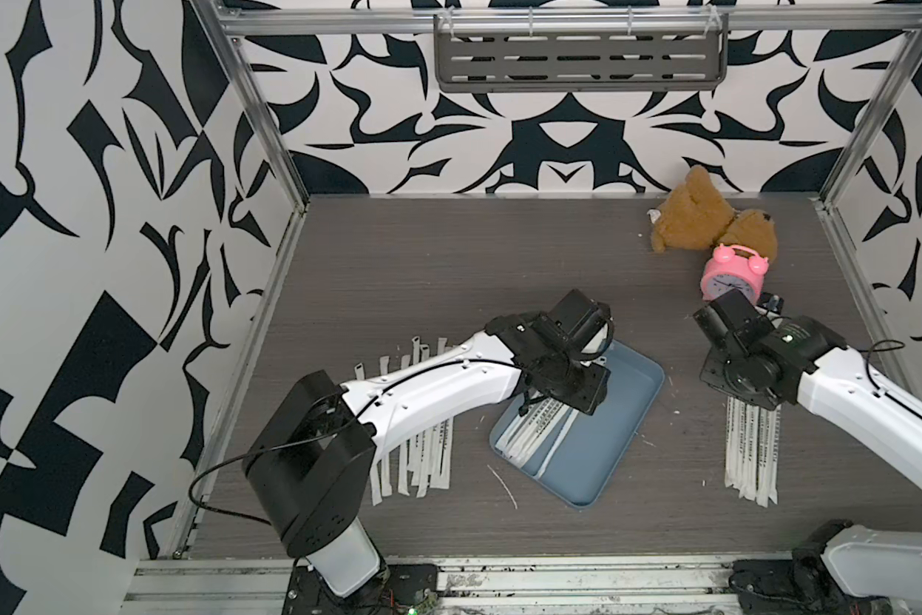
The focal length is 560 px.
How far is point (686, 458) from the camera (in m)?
0.880
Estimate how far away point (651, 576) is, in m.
0.775
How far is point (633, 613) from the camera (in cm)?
74.6
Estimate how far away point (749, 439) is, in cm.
88.8
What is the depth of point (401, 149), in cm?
117.3
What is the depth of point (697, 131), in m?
1.154
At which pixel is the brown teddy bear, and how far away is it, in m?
(696, 216), 1.076 m
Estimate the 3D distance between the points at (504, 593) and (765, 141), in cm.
95.5
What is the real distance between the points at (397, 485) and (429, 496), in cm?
5.2
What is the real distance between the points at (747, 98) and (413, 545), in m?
0.969
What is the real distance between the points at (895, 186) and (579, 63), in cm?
64.9
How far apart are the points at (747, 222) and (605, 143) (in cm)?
32.7
